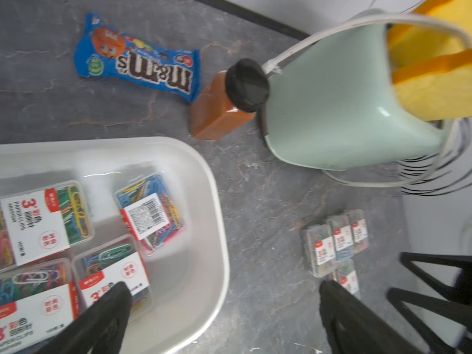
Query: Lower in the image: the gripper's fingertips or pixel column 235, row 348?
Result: pixel column 235, row 348
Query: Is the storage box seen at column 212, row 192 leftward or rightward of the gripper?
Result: left
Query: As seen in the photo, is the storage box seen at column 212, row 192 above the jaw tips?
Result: yes
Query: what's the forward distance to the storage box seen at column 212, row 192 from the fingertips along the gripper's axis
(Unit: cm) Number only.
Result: 10.4
